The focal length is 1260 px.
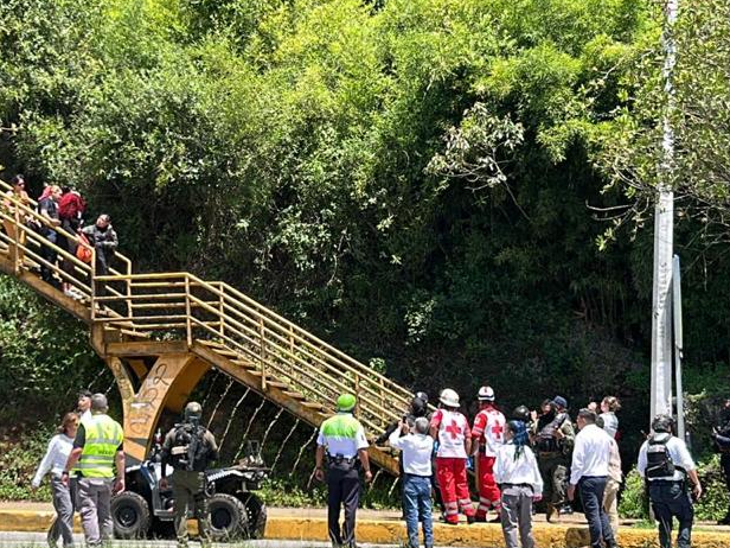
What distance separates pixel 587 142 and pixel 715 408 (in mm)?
4428

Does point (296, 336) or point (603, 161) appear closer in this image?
point (603, 161)

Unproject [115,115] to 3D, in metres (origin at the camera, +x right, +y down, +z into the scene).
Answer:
(-4.22, -2.68, 21.16)

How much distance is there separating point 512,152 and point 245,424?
20.3 ft

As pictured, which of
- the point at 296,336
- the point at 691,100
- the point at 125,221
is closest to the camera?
the point at 691,100

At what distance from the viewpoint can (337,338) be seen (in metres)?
22.0

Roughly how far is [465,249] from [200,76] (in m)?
5.45

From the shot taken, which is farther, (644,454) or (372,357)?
(372,357)

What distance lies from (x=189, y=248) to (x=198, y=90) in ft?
9.67

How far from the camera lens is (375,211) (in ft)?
72.3

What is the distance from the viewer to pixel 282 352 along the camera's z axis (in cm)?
1851

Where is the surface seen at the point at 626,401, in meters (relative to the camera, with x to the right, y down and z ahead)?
(4.21, 2.05, 20.60)

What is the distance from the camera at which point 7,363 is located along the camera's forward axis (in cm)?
2108

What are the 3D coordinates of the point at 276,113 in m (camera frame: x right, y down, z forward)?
(-1.52, -2.76, 21.63)

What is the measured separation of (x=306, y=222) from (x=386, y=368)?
118 inches

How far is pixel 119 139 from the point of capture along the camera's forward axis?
2117 cm

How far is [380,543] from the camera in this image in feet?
50.4

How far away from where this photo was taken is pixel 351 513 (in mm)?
13119

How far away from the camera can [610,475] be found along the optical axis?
13624mm

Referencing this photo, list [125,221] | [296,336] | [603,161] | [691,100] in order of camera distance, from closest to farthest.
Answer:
[691,100]
[603,161]
[296,336]
[125,221]

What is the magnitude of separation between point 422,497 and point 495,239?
873 cm

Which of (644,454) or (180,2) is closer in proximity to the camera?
(644,454)

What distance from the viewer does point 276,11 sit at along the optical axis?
25.2 m
